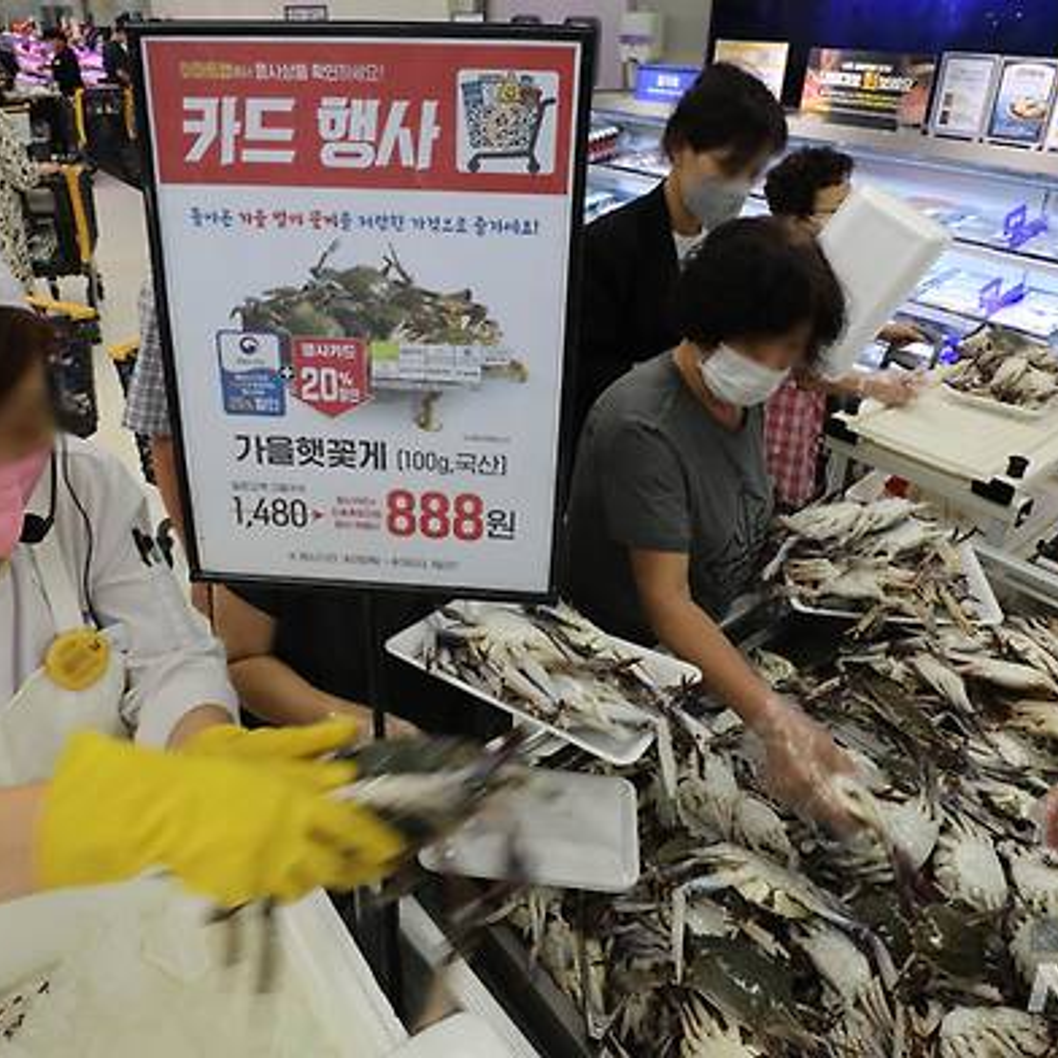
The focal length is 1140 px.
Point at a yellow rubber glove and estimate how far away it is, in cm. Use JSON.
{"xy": [206, 824], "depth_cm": 79.4}
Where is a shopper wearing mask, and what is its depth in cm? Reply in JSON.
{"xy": [705, 484], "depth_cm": 167.0}
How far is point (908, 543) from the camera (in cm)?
171.0
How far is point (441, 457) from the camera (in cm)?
111.7
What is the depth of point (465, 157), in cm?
99.5
